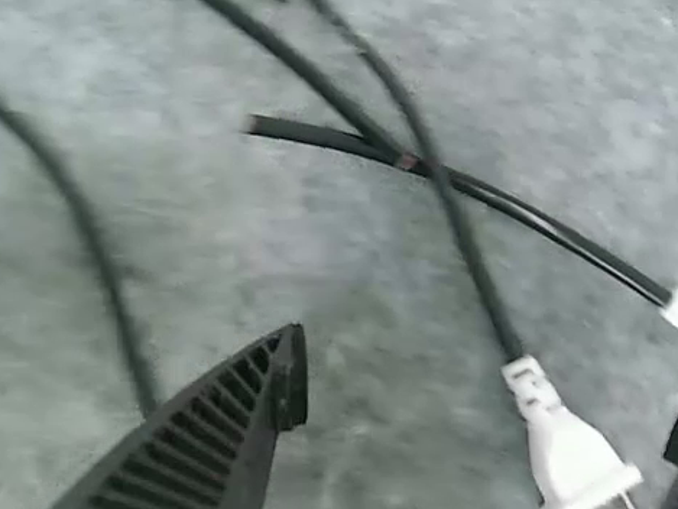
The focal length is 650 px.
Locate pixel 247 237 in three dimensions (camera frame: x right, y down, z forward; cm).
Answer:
(-2.4, -0.4, 17.1)

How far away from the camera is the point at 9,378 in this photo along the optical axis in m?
0.154

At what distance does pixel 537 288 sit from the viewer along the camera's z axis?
17.9 centimetres

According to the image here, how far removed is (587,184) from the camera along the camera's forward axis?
0.628ft

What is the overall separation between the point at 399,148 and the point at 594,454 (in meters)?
0.095

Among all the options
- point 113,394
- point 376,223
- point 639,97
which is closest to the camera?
point 113,394

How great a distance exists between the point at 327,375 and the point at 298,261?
0.100 feet

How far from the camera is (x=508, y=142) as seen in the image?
0.628ft

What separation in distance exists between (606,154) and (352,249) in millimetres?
86

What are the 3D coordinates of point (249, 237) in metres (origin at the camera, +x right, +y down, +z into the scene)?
(-0.023, -0.004, 0.171)

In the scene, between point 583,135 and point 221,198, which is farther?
point 583,135

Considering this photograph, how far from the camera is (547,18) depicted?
0.206 metres

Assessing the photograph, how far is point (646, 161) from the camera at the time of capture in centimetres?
19.7

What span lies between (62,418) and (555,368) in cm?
12.4

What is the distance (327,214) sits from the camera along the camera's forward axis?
0.577ft

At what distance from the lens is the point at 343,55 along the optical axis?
191 mm

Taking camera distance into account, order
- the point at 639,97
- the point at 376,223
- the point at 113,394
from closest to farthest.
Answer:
the point at 113,394, the point at 376,223, the point at 639,97

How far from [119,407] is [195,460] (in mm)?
70

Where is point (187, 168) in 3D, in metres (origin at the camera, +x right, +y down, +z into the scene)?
(-0.040, -0.023, 0.174)

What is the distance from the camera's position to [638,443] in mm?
172

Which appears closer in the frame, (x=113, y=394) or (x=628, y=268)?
(x=113, y=394)

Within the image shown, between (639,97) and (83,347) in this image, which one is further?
(639,97)

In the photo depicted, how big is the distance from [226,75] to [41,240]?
66mm
